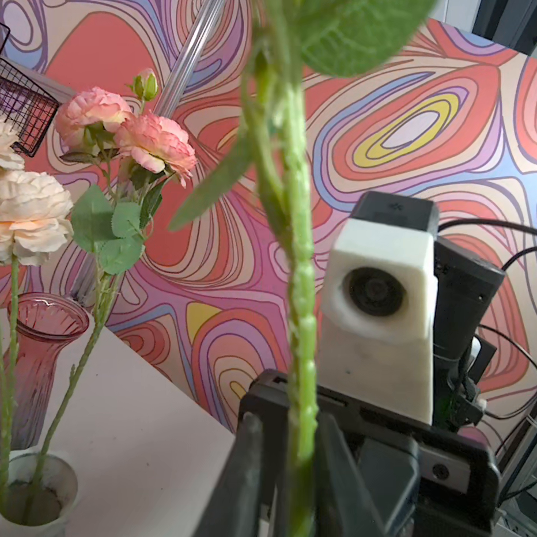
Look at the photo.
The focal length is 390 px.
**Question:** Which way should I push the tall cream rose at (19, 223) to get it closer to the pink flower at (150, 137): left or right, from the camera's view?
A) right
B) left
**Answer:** A

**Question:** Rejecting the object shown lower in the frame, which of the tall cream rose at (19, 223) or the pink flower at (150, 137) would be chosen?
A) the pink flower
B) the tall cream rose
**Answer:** A

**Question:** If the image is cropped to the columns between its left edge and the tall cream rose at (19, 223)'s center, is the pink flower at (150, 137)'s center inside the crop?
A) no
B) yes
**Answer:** A

